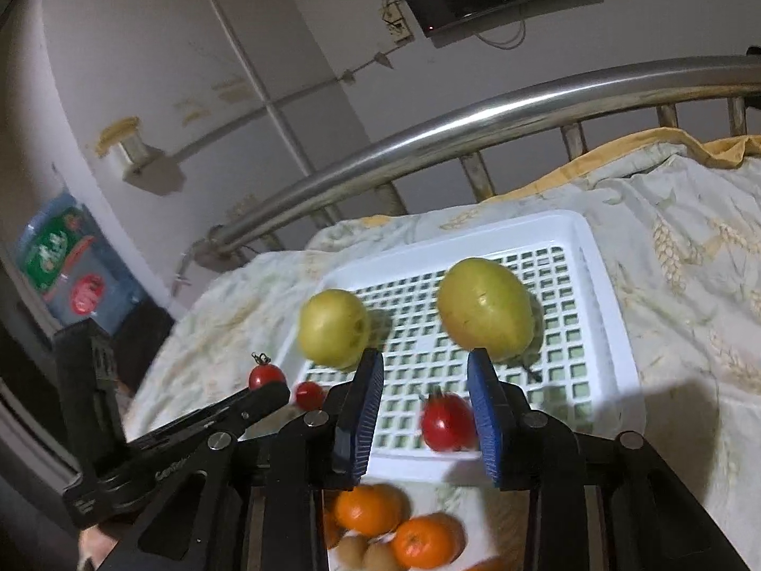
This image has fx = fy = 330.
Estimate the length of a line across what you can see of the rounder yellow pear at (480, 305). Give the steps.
True span ≈ 7.3 cm
Opposite edges: (439, 288), (533, 328)
Span in pixels = √((533 - 439)² + (328 - 288)²) = 102 px
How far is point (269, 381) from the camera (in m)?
0.193
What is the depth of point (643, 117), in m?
1.022
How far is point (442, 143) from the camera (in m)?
0.397
